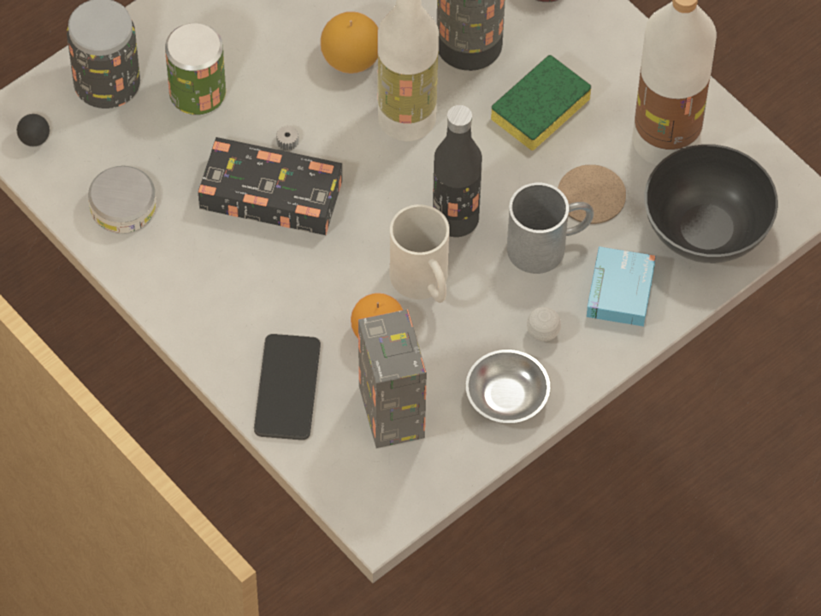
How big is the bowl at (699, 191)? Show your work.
True size ~ 15.9 cm
Endpoints: (665, 158), (754, 246)
Size in the image = sqrt((754 - 665)**2 + (246 - 158)**2) = 125 px
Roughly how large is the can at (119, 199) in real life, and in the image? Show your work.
True size ~ 8.5 cm
Endpoints: (88, 199), (156, 199)
Size in the image = 156 - 88 = 68 px
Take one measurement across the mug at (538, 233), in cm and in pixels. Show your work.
True size ~ 11.5 cm
Endpoints: (521, 270), (560, 191)
Size in the image = sqrt((560 - 521)**2 + (270 - 191)**2) = 88 px
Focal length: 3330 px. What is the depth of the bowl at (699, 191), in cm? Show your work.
Depth = focal length * true size / size in the image = 3330 * 15.9 / 125 = 423.6 cm
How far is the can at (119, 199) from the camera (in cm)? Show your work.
Depth = focal length * true size / size in the image = 3330 * 8.5 / 68 = 416.2 cm
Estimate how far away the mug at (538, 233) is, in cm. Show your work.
Depth = focal length * true size / size in the image = 3330 * 11.5 / 88 = 435.2 cm
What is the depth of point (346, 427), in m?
4.088
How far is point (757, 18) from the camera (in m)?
5.405
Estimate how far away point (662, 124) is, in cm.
420.9
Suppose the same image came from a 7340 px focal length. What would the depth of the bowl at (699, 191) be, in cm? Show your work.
Depth = focal length * true size / size in the image = 7340 * 15.9 / 125 = 933.6 cm
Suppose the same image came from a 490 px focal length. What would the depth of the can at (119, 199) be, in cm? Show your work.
Depth = focal length * true size / size in the image = 490 * 8.5 / 68 = 61.2 cm
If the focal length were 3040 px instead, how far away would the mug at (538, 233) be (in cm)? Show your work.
Depth = focal length * true size / size in the image = 3040 * 11.5 / 88 = 397.3 cm
